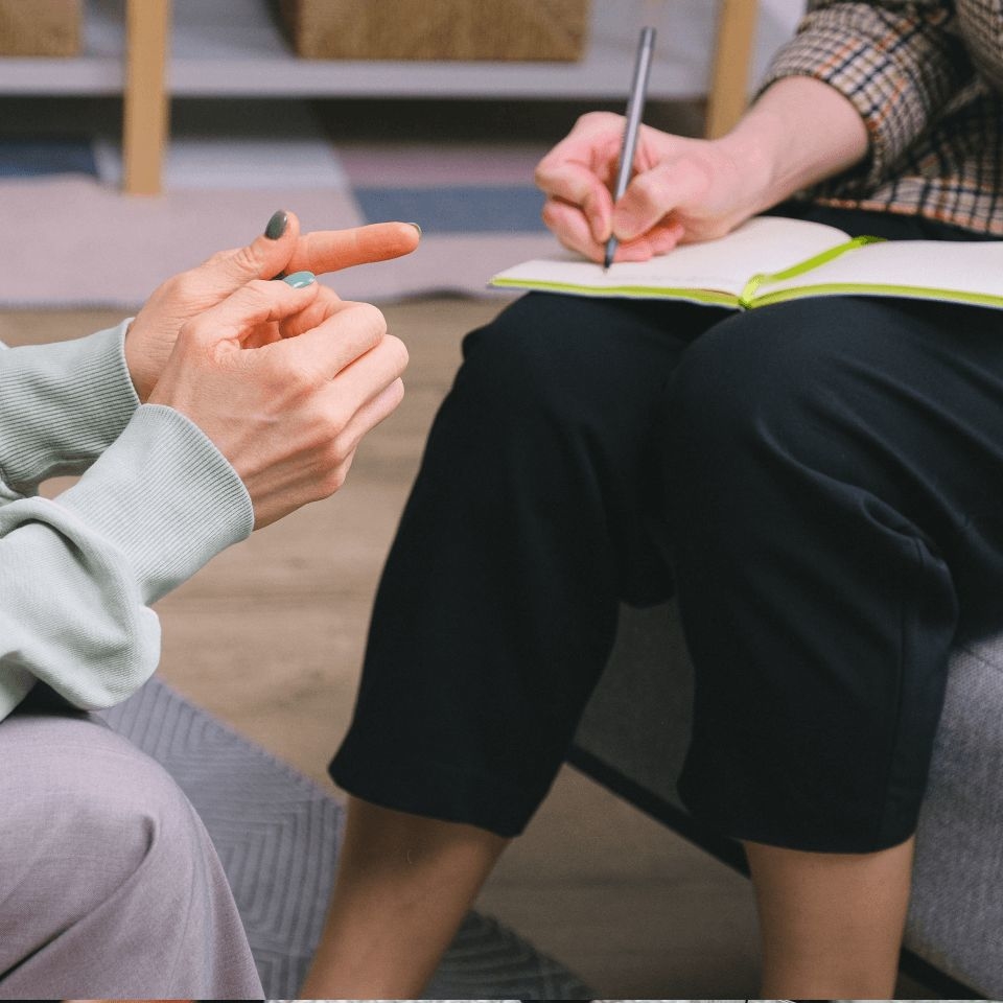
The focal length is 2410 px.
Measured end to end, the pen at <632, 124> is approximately 0.13 metres.
